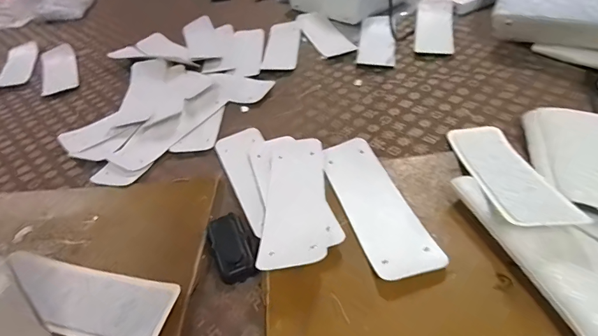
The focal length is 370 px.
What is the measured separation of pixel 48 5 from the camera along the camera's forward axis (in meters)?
1.344

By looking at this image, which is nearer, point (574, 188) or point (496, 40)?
point (574, 188)

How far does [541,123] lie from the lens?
589 mm

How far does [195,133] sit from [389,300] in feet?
1.592

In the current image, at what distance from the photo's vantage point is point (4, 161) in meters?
0.749

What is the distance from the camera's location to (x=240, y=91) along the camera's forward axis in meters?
0.824

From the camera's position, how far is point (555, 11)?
749 mm

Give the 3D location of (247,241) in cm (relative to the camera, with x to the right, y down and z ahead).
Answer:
(-7.1, 10.0, 50.3)

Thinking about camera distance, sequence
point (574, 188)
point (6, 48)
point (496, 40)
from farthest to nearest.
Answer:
point (6, 48)
point (496, 40)
point (574, 188)

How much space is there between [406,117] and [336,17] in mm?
481

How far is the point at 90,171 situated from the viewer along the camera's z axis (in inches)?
26.72

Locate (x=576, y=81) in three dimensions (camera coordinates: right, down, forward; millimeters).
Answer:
(525, -163, 699)

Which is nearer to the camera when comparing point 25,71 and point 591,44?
point 591,44

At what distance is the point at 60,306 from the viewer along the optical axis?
0.468 meters

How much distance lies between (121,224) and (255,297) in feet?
0.835

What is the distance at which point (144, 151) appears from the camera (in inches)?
27.75

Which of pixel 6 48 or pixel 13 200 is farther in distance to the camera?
pixel 6 48

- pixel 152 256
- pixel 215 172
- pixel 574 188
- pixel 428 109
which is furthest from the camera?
pixel 428 109

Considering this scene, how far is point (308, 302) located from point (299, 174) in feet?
0.717

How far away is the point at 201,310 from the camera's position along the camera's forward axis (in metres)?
0.453

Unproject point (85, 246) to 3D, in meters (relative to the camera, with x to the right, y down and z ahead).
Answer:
(-0.313, 0.116, 0.543)

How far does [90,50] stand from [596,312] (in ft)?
4.228

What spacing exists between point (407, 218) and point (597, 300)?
0.212 m
